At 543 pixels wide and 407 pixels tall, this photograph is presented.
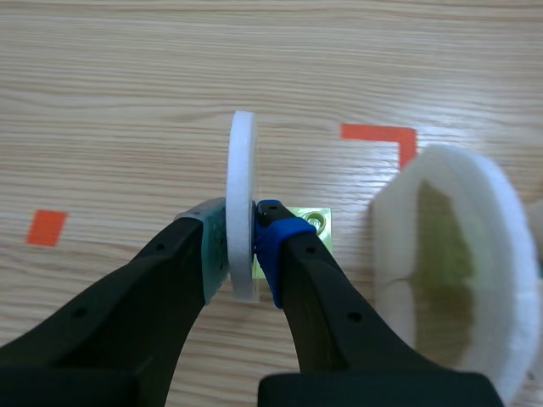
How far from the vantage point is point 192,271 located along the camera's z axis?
0.10 meters

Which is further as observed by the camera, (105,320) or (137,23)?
(137,23)

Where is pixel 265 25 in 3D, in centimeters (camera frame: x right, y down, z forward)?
(-0.8, -12.0, 22.4)

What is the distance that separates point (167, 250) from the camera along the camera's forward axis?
87 millimetres

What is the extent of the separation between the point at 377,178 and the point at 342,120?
4.1 centimetres

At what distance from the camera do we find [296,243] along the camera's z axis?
95 millimetres

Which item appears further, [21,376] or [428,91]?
[428,91]

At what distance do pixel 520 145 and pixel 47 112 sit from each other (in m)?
0.29

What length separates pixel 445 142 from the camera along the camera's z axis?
19.6 centimetres

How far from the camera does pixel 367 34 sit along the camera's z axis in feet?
0.72

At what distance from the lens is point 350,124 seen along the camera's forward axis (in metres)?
0.20

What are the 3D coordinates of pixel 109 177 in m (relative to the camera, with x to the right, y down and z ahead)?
(-0.099, -0.014, 0.196)

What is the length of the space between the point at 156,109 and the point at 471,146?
193 millimetres

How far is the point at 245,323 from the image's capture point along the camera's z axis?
171 mm

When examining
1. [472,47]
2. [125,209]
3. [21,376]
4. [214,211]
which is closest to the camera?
[21,376]

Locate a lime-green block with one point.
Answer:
[316,224]

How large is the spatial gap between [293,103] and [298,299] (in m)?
0.15

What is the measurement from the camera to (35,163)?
0.20 metres

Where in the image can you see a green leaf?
(450, 264)
